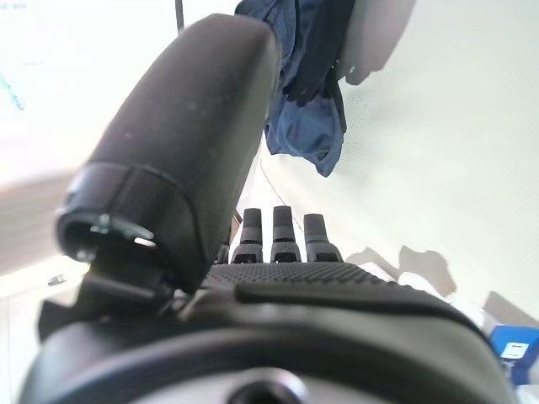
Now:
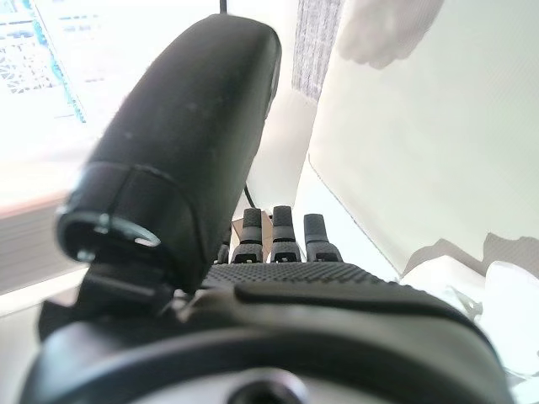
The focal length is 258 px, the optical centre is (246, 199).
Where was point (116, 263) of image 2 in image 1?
on the gripper
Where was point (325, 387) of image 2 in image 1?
on the gripper
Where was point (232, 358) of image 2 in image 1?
on the gripper
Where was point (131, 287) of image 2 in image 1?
on the gripper
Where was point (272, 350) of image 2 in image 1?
on the gripper
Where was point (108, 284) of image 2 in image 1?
on the gripper
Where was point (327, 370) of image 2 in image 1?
on the gripper
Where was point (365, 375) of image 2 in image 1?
on the gripper
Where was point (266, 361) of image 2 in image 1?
on the gripper
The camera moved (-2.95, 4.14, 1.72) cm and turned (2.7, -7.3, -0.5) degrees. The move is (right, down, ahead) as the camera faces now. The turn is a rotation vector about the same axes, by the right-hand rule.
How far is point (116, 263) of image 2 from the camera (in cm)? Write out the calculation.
Match in image 1: it moves with the camera, so can't triangulate
Estimated depth ~ 5.4 cm
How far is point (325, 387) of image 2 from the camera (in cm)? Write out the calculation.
Match in image 1: it moves with the camera, so can't triangulate
Estimated depth ~ 4.8 cm
